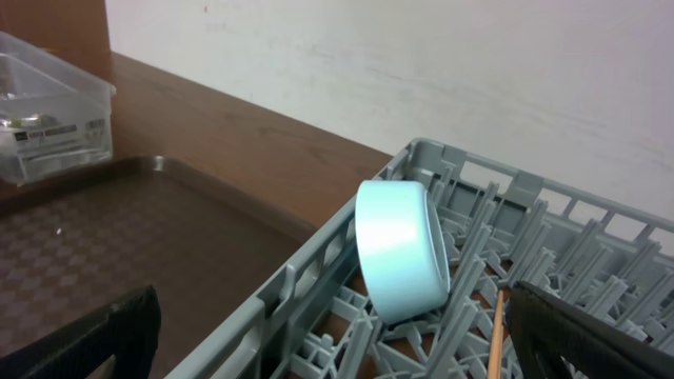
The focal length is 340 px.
Which one is less deep in the scene, the surface at (348, 362) or the surface at (88, 228)?
(A) the surface at (348, 362)
(B) the surface at (88, 228)
(A) the surface at (348, 362)
Which one is less deep in the scene, the surface at (408, 148) or the surface at (352, 217)?
(A) the surface at (352, 217)
(B) the surface at (408, 148)
(A) the surface at (352, 217)
Which one is less deep in the scene, the surface at (502, 242) or the surface at (173, 99)?
(A) the surface at (502, 242)
(B) the surface at (173, 99)
(A) the surface at (502, 242)
Estimate depth: the surface at (559, 205).
(A) 85.0 cm
(B) 28.6 cm
(C) 49.3 cm
(C) 49.3 cm
